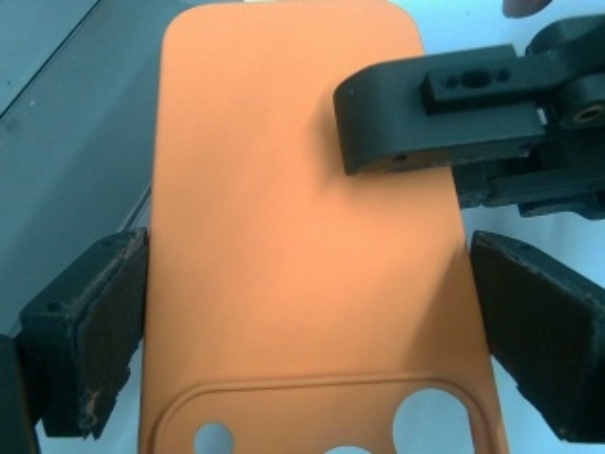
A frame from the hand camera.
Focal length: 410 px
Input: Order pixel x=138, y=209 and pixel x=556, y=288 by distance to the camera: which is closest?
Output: In this photo, of pixel x=138, y=209 and pixel x=556, y=288, the one closer to the camera is pixel x=556, y=288.
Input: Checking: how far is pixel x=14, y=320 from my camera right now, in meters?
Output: The estimated depth of pixel x=14, y=320 from the camera is 0.161 m.
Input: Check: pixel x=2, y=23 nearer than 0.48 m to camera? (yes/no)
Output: Yes
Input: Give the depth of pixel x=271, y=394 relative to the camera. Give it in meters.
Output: The range from the camera to pixel x=271, y=394 is 0.078 m.
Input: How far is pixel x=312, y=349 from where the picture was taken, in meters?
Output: Pixel x=312, y=349 is at a depth of 0.081 m.
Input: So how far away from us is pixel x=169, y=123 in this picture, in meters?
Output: Pixel x=169, y=123 is at a depth of 0.096 m.
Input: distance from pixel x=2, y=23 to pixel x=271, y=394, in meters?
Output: Between pixel x=2, y=23 and pixel x=271, y=394, the distance is 0.252 m.
